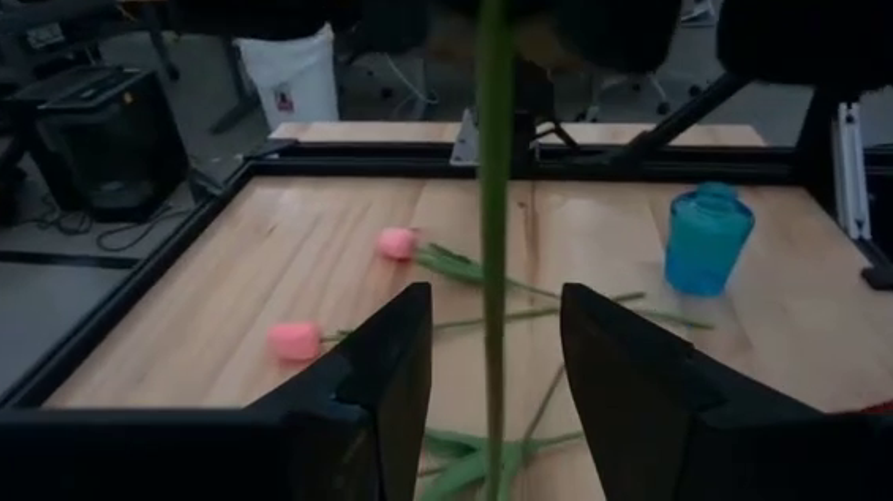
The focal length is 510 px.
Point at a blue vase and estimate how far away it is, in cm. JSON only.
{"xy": [712, 217], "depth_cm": 43.7}
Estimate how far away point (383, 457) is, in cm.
6.1
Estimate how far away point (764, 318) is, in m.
0.445
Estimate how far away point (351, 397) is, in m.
0.060
